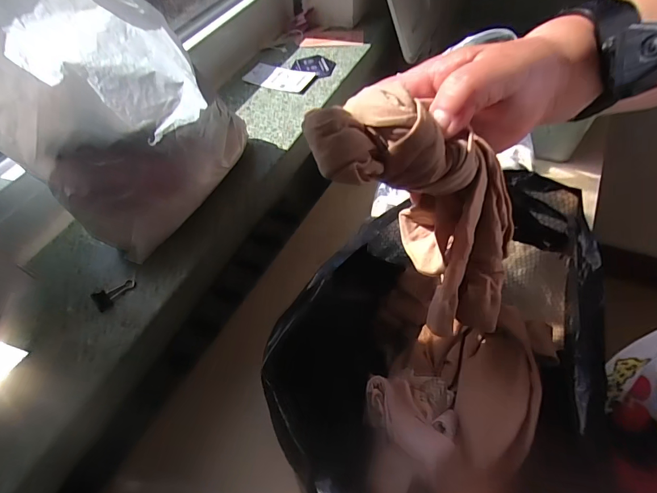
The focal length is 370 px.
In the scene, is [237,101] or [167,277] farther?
[237,101]

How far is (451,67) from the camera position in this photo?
0.675ft

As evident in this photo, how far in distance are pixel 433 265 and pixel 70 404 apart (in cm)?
28.9

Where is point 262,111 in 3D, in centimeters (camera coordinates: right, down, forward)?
(-9.0, -18.4, 49.7)

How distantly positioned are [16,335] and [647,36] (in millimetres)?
490

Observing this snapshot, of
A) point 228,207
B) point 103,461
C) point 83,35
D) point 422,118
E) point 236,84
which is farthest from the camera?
point 236,84

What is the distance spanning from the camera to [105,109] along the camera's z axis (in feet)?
0.934

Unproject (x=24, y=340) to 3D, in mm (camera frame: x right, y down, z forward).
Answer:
(-258, 80, 310)

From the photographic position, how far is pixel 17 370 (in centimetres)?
29.5

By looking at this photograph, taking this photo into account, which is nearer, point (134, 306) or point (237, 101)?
point (134, 306)

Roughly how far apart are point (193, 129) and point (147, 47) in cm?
6.9

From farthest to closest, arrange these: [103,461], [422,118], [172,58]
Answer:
[103,461], [172,58], [422,118]

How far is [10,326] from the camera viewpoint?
0.317 metres

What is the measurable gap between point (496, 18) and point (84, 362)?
89.6cm

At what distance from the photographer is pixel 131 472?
0.339 meters

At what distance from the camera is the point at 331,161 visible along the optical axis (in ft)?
0.572

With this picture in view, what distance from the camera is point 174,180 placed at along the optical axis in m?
0.322

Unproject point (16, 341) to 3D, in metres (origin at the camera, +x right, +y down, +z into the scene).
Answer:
(-0.264, 0.080, 0.310)

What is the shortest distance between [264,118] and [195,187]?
187 millimetres

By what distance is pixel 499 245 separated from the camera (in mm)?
238

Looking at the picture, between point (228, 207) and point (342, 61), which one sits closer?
point (228, 207)

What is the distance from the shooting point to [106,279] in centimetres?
34.3

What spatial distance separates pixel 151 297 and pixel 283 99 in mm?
327
